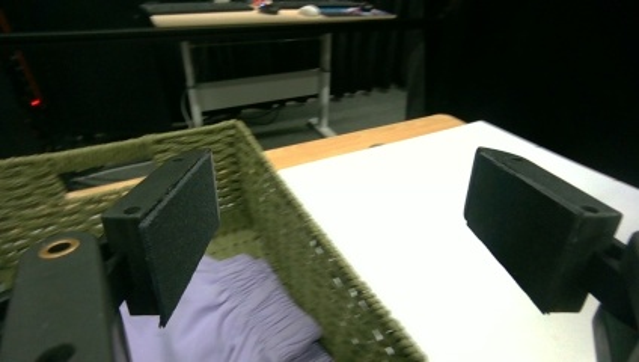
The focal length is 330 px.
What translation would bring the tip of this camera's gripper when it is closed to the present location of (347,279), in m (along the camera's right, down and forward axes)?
(0.012, 0.062, 0.084)

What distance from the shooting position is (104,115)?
1753 mm

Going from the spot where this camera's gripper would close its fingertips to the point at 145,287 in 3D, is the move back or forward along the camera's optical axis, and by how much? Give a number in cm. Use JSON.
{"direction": "back", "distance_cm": 4.2}

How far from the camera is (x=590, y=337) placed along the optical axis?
11.36 inches

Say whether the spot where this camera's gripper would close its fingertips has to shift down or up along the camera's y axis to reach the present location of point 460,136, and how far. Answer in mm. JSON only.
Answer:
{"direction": "up", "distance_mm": 81}

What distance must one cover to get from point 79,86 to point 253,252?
1.852m

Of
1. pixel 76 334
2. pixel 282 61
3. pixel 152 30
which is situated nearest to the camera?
pixel 76 334

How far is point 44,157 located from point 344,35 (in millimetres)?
2238

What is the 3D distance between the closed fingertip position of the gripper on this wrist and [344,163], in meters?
0.425

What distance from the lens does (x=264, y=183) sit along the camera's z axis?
30.0 centimetres

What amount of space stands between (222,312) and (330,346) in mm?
88

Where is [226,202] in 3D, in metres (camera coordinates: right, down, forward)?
(-0.111, 0.026, 0.392)

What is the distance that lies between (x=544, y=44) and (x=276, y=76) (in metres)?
1.251

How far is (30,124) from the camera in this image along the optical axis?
1260 millimetres

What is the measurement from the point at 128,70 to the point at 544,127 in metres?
1.824

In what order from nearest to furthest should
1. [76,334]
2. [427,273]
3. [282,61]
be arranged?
[76,334]
[427,273]
[282,61]

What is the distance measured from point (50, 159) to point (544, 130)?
1333 millimetres

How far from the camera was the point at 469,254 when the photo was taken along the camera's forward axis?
0.372 m

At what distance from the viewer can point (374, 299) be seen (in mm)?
177

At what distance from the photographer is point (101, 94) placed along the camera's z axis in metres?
1.686

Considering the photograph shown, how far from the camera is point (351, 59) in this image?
2.375 metres

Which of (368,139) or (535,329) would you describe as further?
(368,139)

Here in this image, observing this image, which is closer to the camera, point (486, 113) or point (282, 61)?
point (486, 113)

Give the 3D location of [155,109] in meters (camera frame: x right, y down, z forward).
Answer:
(-0.857, -0.377, 1.706)

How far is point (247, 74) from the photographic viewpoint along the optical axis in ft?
6.935

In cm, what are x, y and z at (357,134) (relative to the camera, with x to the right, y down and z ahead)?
(7.6, -9.3, 65.6)

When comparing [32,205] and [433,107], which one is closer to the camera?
[32,205]
